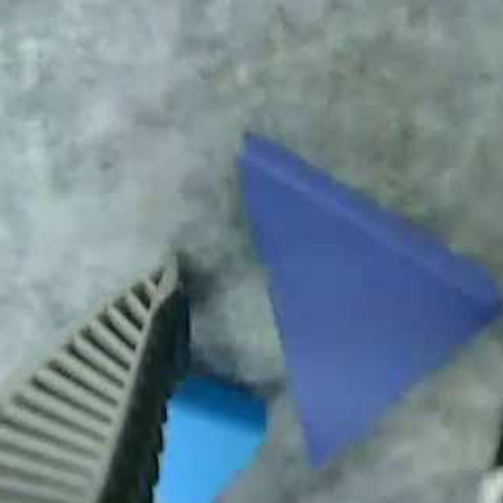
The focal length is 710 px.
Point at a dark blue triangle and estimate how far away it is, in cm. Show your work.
Position in the image: (363, 327)
Endpoints: (270, 302), (459, 254)
Size in pixels = sqrt((459 - 270)^2 + (302 - 254)^2) = 195 px
Physical size ≈ 2.9 cm
Depth = focal length * physical size / size in pixels = 710 * 2.9 / 195 = 10.6 cm
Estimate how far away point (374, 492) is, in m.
0.132
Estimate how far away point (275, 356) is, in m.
0.115
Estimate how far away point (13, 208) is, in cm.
10.2
